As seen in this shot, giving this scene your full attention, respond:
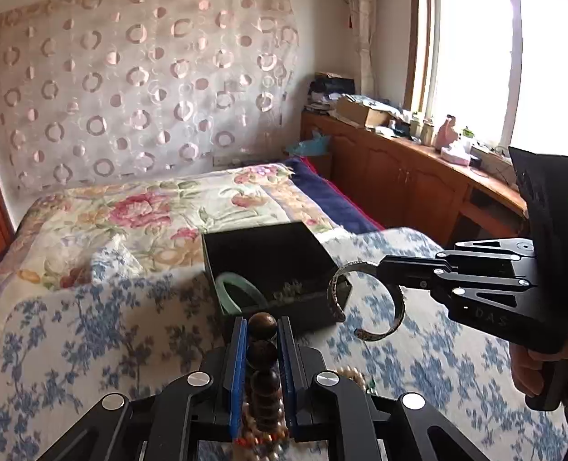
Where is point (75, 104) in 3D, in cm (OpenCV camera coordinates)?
(-138.0, -91.2, 136.6)

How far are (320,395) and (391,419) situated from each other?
0.077ft

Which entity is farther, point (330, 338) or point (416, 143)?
point (416, 143)

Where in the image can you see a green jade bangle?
[238,291]

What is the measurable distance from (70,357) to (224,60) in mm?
2058

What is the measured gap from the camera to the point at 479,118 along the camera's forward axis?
4.517ft

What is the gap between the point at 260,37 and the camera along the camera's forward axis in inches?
68.08

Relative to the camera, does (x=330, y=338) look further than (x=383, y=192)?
No

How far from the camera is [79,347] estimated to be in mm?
217

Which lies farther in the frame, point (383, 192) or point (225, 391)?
point (383, 192)

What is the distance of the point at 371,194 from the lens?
68.18 inches

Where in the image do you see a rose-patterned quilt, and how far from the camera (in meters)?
(154,215), 1.012 meters

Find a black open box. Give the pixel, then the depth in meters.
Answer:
(276,260), 0.356 meters

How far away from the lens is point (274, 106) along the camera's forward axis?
6.783ft

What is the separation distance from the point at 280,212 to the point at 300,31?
171.2 cm

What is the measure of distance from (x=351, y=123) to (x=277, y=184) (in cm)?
83.9

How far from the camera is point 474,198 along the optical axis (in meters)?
1.124

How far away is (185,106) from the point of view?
1786mm

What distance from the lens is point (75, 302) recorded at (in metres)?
0.265

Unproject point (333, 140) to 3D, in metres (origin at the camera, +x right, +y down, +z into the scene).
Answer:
(0.368, -0.659, 1.947)
